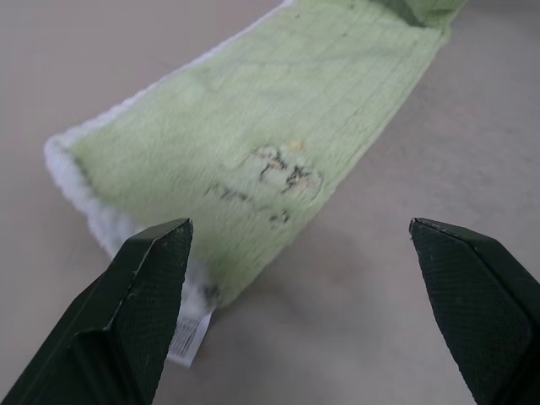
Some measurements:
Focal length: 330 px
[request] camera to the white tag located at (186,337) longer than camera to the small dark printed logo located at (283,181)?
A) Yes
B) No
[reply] B) No
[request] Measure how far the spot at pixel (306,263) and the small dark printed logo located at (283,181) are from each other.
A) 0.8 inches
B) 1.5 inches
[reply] B) 1.5 inches
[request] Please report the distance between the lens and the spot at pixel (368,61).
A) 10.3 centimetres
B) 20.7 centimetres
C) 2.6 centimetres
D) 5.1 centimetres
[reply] B) 20.7 centimetres
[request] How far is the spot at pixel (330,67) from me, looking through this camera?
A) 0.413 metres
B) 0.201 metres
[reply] B) 0.201 metres
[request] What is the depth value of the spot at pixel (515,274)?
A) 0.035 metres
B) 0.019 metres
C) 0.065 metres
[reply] C) 0.065 metres
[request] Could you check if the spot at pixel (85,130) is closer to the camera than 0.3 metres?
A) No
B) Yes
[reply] B) Yes
